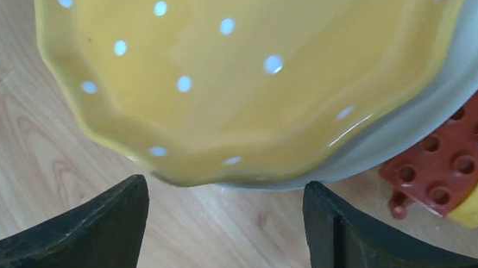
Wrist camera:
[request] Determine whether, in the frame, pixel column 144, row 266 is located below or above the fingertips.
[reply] Below
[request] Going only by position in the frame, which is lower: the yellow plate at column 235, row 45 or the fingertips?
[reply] The fingertips
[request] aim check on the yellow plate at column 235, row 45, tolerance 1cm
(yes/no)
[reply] No
